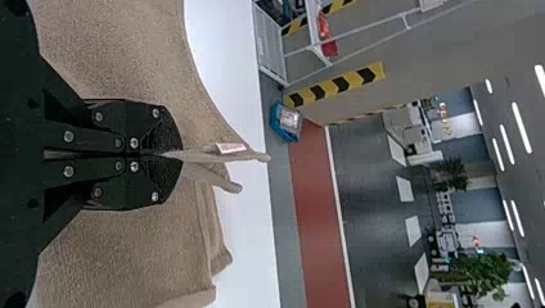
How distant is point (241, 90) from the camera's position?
429mm

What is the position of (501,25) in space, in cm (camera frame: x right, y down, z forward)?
(124.8, -71.0, 153.4)

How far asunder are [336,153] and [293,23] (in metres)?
1.486

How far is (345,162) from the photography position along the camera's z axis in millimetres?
3371

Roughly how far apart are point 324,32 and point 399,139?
591.6cm

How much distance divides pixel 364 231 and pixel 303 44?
2.361 m

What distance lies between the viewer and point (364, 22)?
1.992 meters

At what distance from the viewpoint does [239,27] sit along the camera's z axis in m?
0.460

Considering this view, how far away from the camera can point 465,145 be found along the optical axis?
40.043 ft

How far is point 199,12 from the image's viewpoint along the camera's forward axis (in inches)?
15.17

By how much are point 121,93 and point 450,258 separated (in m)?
9.293

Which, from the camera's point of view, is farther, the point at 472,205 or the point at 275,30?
the point at 472,205

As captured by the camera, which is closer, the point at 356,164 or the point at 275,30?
the point at 275,30

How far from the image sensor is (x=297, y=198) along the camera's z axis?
2.249 metres

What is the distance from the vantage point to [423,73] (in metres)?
1.950

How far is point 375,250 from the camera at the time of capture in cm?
365.3

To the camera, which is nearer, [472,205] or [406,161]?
[406,161]

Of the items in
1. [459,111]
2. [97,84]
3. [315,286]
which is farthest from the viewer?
[459,111]

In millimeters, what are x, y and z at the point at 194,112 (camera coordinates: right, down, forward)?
(-93, -46, 318)

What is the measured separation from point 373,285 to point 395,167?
3.365m

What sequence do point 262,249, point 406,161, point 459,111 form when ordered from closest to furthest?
point 262,249 → point 406,161 → point 459,111

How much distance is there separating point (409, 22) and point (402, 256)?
170.18 inches

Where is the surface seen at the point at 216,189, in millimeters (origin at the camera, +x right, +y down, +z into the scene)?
(-74, 45, 344)
